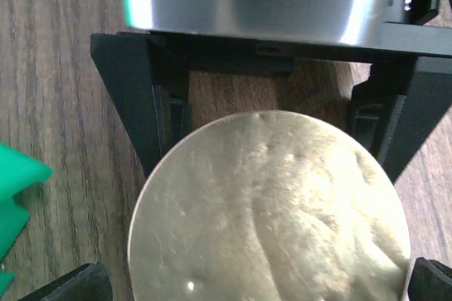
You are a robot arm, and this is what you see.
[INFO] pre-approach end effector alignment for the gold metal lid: right: 0.2cm; up: 1.1cm
